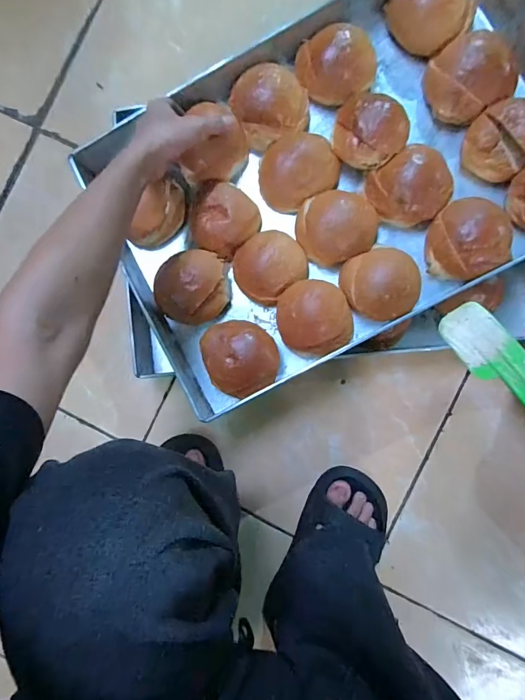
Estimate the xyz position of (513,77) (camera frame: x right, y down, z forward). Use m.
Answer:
(0.329, -0.357, 0.500)

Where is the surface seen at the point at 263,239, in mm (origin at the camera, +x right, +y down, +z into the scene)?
(2, -149, 513)

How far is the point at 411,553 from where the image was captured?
0.575 m

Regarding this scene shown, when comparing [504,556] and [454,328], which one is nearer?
[454,328]

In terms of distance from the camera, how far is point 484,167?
0.505 m

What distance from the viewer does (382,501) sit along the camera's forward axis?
0.561m

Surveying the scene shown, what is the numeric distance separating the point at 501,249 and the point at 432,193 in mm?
111

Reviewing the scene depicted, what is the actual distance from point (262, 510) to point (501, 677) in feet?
1.367

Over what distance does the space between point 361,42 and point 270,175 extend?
0.205 metres

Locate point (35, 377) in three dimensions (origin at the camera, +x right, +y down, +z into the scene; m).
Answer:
(-0.156, 0.019, 0.263)

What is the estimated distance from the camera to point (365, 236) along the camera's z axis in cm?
50.2

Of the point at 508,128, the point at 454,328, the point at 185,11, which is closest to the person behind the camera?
the point at 454,328

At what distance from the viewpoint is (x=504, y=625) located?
0.567 meters

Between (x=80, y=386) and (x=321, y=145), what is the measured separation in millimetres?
519

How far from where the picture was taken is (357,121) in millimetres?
491

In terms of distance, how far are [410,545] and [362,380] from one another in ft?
0.840

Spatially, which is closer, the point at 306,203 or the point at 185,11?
the point at 306,203

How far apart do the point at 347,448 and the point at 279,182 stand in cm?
39.9

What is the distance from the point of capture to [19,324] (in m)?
0.269

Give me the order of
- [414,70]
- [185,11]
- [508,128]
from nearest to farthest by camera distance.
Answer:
[508,128]
[414,70]
[185,11]

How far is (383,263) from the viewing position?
486 millimetres

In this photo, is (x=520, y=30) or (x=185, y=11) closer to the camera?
(x=520, y=30)

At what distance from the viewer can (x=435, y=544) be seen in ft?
1.888
